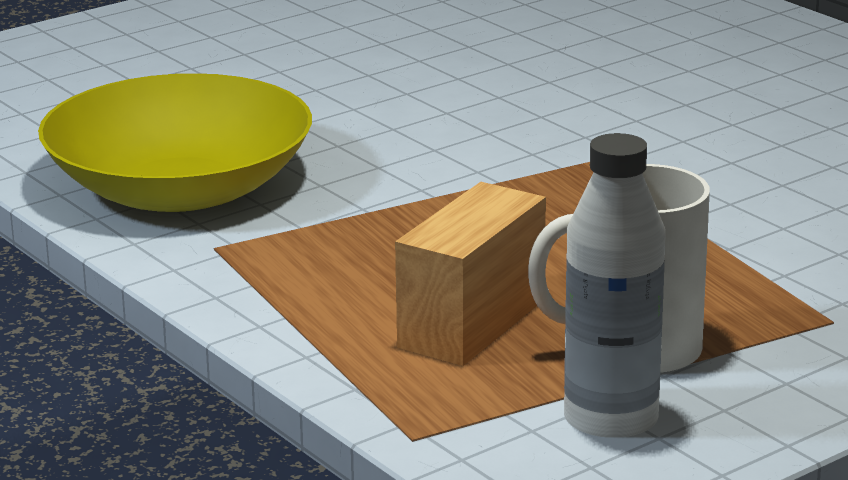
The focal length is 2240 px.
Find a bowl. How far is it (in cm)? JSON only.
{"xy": [176, 138], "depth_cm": 159.1}
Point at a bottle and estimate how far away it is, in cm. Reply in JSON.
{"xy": [614, 295], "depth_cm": 119.2}
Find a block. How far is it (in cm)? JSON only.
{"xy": [467, 272], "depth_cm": 128.1}
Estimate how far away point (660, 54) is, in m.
1.760
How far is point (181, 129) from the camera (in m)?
1.594
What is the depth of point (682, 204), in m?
1.307
